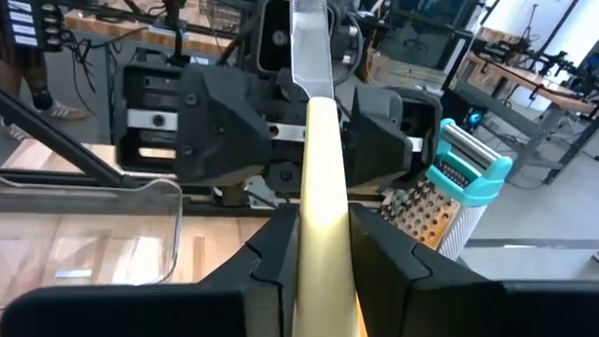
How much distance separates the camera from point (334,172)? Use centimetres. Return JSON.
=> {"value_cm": 11.5}
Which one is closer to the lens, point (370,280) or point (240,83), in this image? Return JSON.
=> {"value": "point (370,280)"}
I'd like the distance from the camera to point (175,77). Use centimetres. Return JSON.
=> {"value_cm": 15.9}
